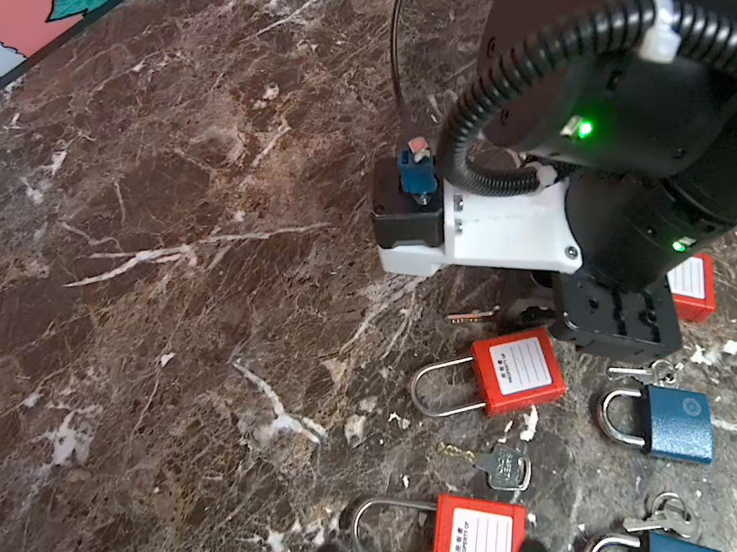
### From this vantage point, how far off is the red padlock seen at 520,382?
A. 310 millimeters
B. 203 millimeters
A.

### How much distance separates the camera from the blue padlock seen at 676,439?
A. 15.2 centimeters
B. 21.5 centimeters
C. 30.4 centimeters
C.

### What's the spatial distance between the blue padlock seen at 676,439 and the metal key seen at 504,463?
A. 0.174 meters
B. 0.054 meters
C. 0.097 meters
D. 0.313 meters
C.

